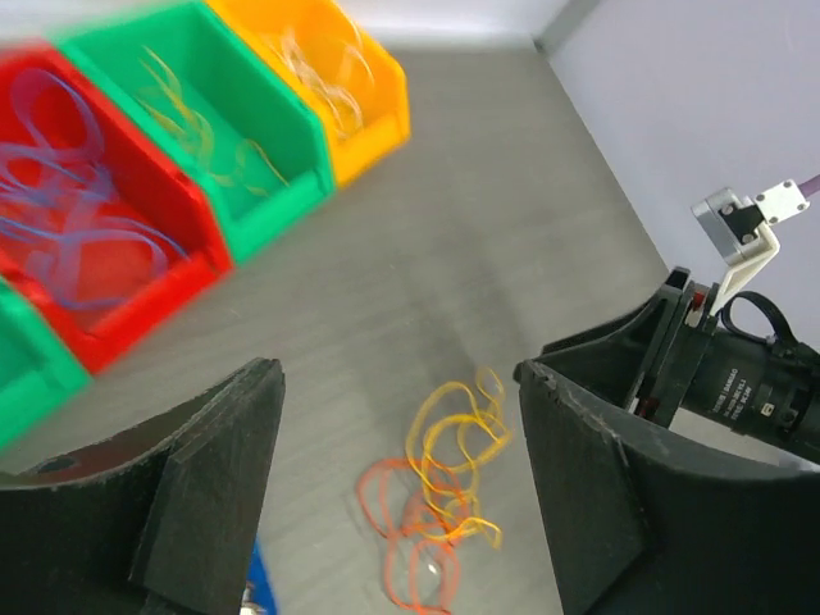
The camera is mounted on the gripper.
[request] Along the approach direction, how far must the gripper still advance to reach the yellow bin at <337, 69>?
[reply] Only counting the approach direction, the yellow bin at <337, 69> is forward of the fingertip plane by 40.4 cm.
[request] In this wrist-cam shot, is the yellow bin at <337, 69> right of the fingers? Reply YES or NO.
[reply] NO
